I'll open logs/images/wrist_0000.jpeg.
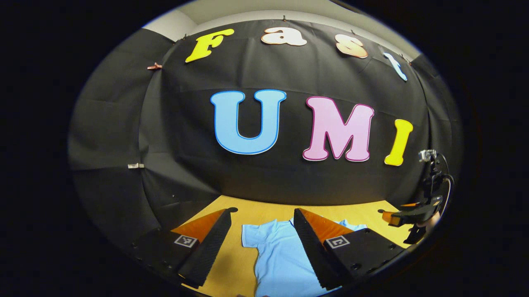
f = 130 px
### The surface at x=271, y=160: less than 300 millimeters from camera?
no

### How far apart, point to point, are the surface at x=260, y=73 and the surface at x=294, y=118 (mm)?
268

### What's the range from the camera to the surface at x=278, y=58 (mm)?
452

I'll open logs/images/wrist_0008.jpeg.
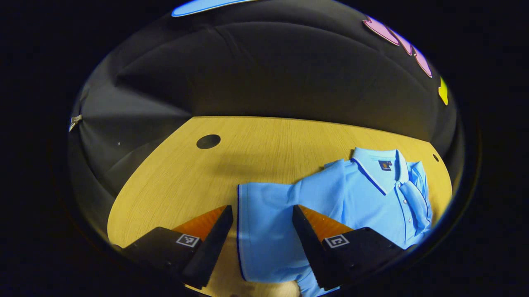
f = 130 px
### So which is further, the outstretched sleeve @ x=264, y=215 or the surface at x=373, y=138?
surface at x=373, y=138

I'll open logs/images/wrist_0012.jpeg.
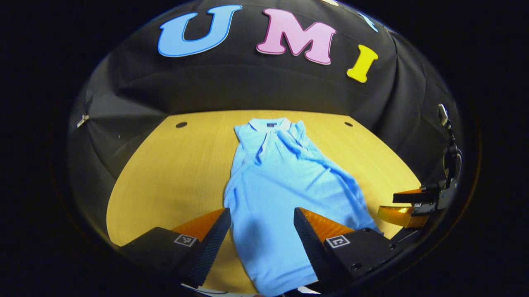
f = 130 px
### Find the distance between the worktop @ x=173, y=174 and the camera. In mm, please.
252

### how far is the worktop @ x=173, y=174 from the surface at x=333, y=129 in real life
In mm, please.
591

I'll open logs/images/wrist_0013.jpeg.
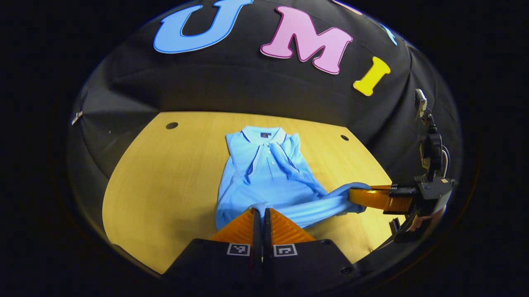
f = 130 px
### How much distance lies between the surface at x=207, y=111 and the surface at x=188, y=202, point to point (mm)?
441

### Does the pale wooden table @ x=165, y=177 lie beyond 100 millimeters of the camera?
yes

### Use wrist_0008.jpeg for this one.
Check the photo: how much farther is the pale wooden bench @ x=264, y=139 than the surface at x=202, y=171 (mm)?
56

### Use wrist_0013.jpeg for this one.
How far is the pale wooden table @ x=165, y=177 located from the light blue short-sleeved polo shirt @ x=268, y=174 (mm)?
264

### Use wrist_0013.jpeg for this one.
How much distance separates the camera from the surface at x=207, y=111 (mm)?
512

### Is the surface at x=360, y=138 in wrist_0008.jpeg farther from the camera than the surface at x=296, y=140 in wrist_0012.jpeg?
no

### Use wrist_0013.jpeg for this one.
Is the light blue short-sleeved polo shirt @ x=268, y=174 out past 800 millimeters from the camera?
no

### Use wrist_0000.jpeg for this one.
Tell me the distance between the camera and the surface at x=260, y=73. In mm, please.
477

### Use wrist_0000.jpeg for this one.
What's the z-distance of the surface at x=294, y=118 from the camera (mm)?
495

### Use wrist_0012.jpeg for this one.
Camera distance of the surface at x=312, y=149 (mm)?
360

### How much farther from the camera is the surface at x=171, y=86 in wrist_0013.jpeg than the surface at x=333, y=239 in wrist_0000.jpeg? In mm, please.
284

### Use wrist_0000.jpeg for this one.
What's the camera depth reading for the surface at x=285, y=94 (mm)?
478

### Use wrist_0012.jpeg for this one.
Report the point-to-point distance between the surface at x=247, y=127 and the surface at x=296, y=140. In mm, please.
180

